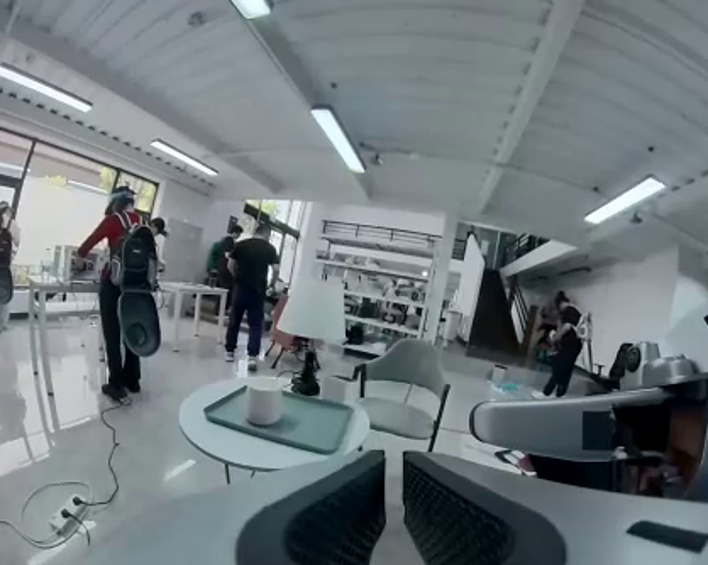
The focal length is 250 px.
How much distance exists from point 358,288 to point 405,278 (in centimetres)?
75.6

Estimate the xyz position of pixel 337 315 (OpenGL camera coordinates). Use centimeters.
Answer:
(-4.9, -9.8, -76.7)

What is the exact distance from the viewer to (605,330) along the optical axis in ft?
10.971

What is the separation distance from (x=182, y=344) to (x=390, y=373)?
2902mm

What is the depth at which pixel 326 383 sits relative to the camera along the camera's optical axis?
711mm

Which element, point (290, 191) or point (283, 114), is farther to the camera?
point (290, 191)

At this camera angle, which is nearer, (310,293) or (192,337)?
(310,293)

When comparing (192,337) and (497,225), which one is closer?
(192,337)

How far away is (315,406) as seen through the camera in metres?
0.677

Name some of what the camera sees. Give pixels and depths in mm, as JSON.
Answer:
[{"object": "tray", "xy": [309, 423], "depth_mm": 571}, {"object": "cup", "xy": [265, 398], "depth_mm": 522}]

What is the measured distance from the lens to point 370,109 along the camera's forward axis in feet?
8.021

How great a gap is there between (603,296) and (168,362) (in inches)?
268.95

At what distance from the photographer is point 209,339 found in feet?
11.247

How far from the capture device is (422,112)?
7.568ft

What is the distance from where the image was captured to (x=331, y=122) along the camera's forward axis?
2.267m

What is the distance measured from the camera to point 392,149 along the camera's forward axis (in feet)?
9.535

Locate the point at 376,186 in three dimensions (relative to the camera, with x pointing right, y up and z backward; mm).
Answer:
(352, 1609, -4260)

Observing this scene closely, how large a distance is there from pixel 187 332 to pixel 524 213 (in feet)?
18.009
